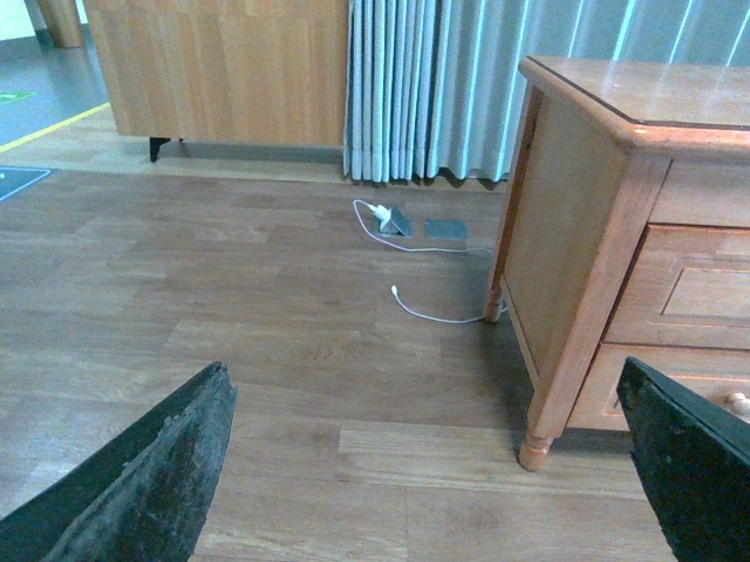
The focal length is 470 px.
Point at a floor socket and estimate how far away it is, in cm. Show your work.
Position in the image: (445, 231)
Opposite edges: (424, 229), (466, 231)
Size in the image = sqrt((466 - 424)**2 + (231 - 229)**2) = 42 px
Physical size ~ 12.5 cm
Depth = focal length * physical size / size in the image = 470 * 12.5 / 42 = 139.9 cm
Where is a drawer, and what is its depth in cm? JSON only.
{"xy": [703, 293], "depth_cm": 49.5}
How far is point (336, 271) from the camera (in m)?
1.168
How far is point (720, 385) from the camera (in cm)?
56.3
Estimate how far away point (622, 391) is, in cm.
9.9
